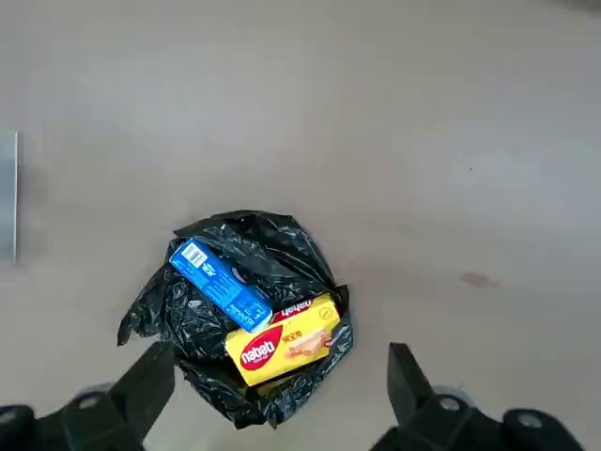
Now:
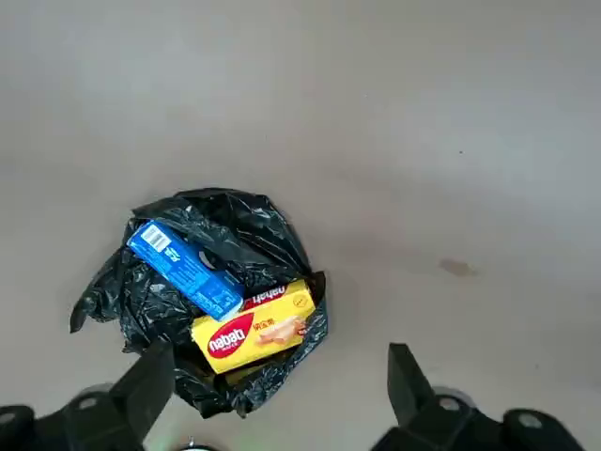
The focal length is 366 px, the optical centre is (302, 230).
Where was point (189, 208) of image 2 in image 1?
[223, 226]
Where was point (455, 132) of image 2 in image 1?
[463, 151]
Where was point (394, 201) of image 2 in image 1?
[410, 217]
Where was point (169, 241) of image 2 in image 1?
[206, 257]
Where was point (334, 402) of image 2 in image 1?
[363, 418]
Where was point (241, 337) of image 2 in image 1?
[271, 350]
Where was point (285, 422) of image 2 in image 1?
[315, 438]
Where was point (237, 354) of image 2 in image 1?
[267, 366]
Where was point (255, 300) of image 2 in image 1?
[284, 313]
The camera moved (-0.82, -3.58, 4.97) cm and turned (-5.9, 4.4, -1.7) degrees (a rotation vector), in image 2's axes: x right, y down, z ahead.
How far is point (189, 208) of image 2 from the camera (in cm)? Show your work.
In image 1: (223, 226)
Lens distortion: small
Corrected for the turn = (223, 226) rotated by (5.9, -4.4, 1.7) degrees = (193, 185)
Disparity in y = 185 - 208 = -23 px
Pixels from centre = 185 - 230 = -45 px
Depth = (focal length · move down - pixels from centre · move ahead) / disparity = (366 · (-3.58) - (-45) · 4.97) / (-23) = (-1310.28 - (-223.65)) / (-23) = -1086.63 / (-23) = 47.2 cm
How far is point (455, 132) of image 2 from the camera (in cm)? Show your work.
In image 1: (463, 151)
Lens distortion: small
Corrected for the turn = (463, 151) rotated by (5.9, -4.4, 1.7) degrees = (437, 118)
Disparity in x = 437 - 455 = -18 px
Pixels from centre = 437 - 302 = 135 px
Depth = (focal length · move right - pixels from centre · move ahead) / disparity = (366 · (-0.82) - 135 · 4.97) / (-18) = (-300.12 - 670.95) / (-18) = -971.07 / (-18) = 53.9 cm
